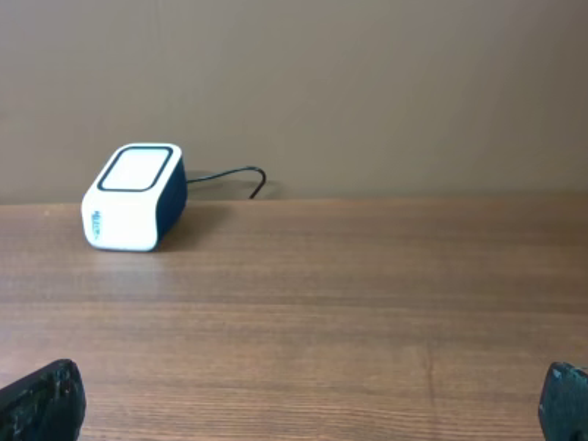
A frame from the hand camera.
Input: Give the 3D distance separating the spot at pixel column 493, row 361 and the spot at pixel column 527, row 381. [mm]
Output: My estimate is 27 mm.
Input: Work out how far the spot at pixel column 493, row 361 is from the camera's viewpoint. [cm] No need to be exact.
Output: Roughly 35 cm from the viewpoint.
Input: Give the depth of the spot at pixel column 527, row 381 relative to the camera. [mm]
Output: 331 mm or so.
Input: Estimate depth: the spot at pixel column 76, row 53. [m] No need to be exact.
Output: 0.60 m or so.
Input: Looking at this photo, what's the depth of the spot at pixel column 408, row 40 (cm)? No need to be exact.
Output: Somewhere near 55 cm.
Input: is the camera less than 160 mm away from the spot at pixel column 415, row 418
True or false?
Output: False.
